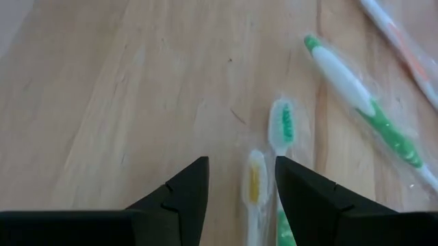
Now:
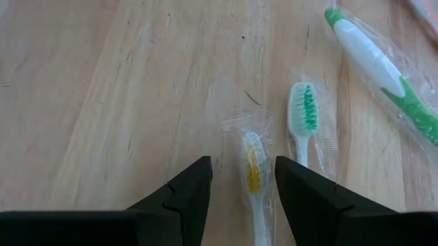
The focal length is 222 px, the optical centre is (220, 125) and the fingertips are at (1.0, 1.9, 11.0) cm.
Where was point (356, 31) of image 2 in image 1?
[331, 57]
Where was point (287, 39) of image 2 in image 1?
[270, 62]
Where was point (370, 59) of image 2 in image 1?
[344, 83]
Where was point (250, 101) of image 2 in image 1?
[234, 118]
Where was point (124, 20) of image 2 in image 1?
[121, 45]
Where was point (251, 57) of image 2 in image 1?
[237, 78]
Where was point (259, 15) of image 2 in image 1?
[245, 40]
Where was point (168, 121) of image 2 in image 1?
[159, 136]
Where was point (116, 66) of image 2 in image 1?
[113, 88]
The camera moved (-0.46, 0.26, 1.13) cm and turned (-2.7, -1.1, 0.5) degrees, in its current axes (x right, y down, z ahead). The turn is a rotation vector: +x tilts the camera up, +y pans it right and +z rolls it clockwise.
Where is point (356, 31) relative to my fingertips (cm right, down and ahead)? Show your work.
Same point in image 1: (331, 57)
Lens distortion: small
Without the rotation = (331, 57) rotated by (2.7, 1.1, -0.5) degrees = (338, 44)
Shift in x = 338 - 356 = -18 px
Pixels from centre = 338 - 220 = 118 px
Depth = (focal length * move right - pixels from centre * move ahead) / shift = (222 * (-0.46) - 118 * 1.13) / (-18) = (-102.12 - 133.34) / (-18) = -235.46 / (-18) = 13.1 cm
Right of the camera = (x - centre x) * depth / focal length = (356 - 220) * 13.1 / 222 = 8.0 cm
Down from the camera = (y - centre y) * depth / focal length = (31 - 125) * 13.1 / 222 = -5.5 cm
Offset = (right, down, depth) - fingertips = (8.0, -5.5, 13.1) - (1.0, 1.9, 11.0) = (7.0, -7.4, 2.1) cm
Between the fingers? no
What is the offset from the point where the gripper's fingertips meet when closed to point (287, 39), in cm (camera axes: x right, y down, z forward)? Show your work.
Same point in image 1: (270, 62)
Lens distortion: small
Without the rotation = (270, 62) rotated by (2.7, 1.1, -0.5) degrees = (275, 50)
Shift in x = 275 - 287 = -12 px
Pixels from centre = 275 - 220 = 55 px
Depth = (focal length * move right - pixels from centre * move ahead) / shift = (222 * (-0.46) - 55 * 1.13) / (-12) = (-102.12 - 62.15) / (-12) = -164.27 / (-12) = 13.7 cm
Right of the camera = (x - centre x) * depth / focal length = (287 - 220) * 13.7 / 222 = 4.1 cm
Down from the camera = (y - centre y) * depth / focal length = (39 - 125) * 13.7 / 222 = -5.3 cm
Offset = (right, down, depth) - fingertips = (4.1, -5.3, 13.7) - (1.0, 1.9, 11.0) = (3.1, -7.2, 2.7) cm
Between the fingers? no
